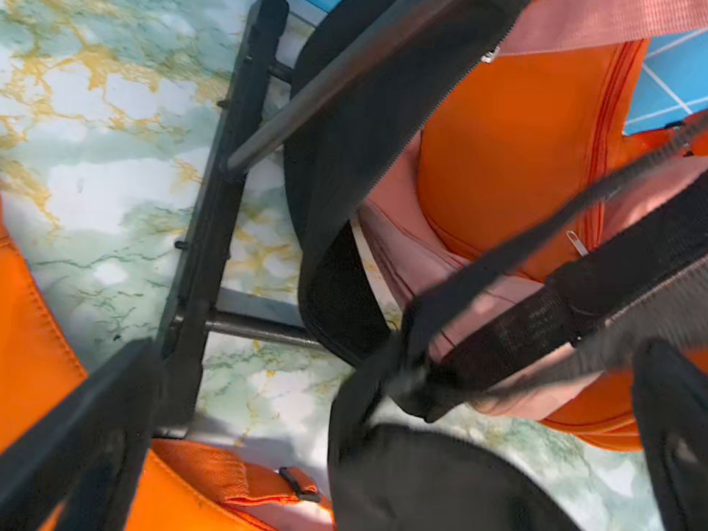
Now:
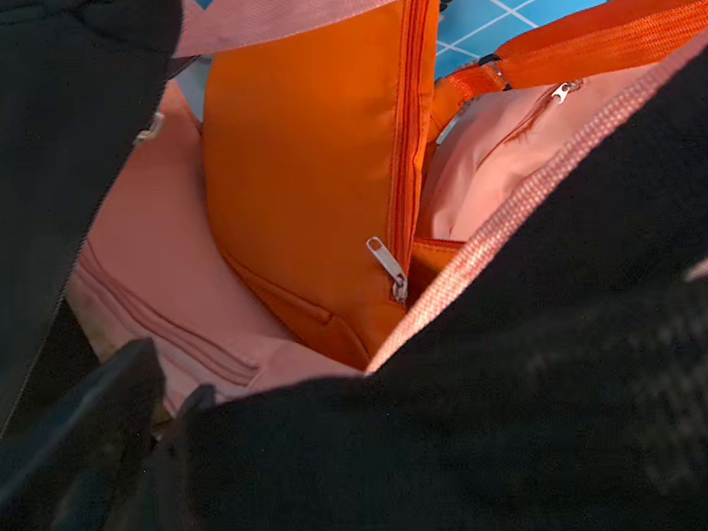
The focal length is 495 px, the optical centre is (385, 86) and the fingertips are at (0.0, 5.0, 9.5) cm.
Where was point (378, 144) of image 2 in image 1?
[568, 170]
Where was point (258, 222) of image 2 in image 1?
[463, 207]
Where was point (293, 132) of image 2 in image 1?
[499, 147]
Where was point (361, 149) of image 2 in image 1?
[553, 171]
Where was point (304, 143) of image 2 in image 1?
[507, 156]
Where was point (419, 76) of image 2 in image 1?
[611, 126]
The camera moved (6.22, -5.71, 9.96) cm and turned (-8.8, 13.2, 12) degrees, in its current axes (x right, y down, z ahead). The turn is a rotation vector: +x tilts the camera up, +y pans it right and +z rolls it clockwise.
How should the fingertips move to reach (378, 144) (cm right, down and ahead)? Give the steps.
In image 1: (568, 170)
Lens distortion: small
With the camera's turn undone = (568, 170) rotated by (8.8, -13.2, -12) degrees = (451, 65)
Shift in y = 65 - 144 = -79 px
Pixels from centre = 65 - 86 = -21 px
Depth = (focal length * move down - pixels from centre * move ahead) / shift = (495 * (-5.71) - (-21) * 9.96) / (-79) = (-2826.45 - (-209.16)) / (-79) = -2617.29 / (-79) = 33.1 cm
Right of the camera ≈ -0.5 cm
Down from the camera ≈ 3.6 cm
Offset = (right, down, depth) - fingertips = (-0.5, 3.6, 33.1) - (0.0, 5.0, 9.5) = (-0.5, -1.4, 23.6) cm
Between the fingers? no
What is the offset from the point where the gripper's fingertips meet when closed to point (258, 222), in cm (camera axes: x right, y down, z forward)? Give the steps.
In image 1: (463, 207)
Lens distortion: small
With the camera's turn undone = (463, 207) rotated by (8.8, -13.2, -12) degrees = (363, 122)
Shift in x = 363 - 258 = 105 px
Pixels from centre = 363 - 385 = -22 px
Depth = (focal length * move right - pixels from centre * move ahead) / shift = (495 * 6.22 - (-22) * 9.96) / 105 = (3078.9 - (-219.12)) / 105 = 3298.02 / 105 = 31.4 cm
Right of the camera ≈ -8.1 cm
Down from the camera ≈ 8.1 cm
Offset = (right, down, depth) - fingertips = (-8.1, 8.1, 31.4) - (0.0, 5.0, 9.5) = (-8.1, 3.1, 21.9) cm
Between the fingers? no
